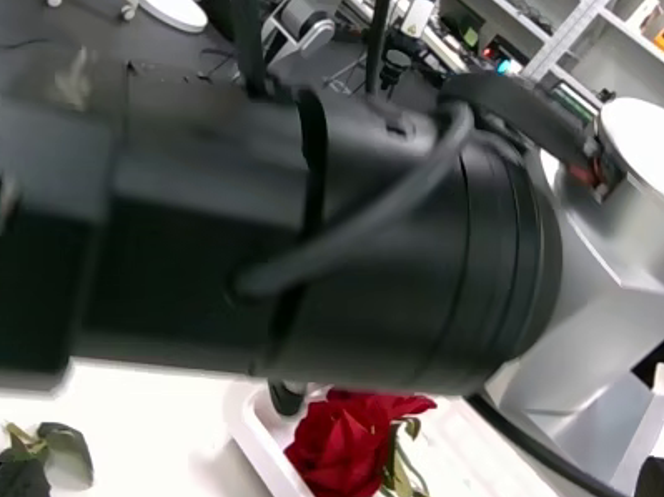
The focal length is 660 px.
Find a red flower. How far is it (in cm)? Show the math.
Pixel: (340, 449)
Endpoints: (309, 409), (385, 462)
Span in the image = √((385 - 309)² + (462 - 409)²) = 93 px
Actual span ≈ 7.3 cm
Distance from the camera = focal length · actual span / span in the image = 660 · 7.3 / 93 = 51.8 cm
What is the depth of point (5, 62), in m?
2.18
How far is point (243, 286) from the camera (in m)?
0.15
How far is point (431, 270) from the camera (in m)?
0.17
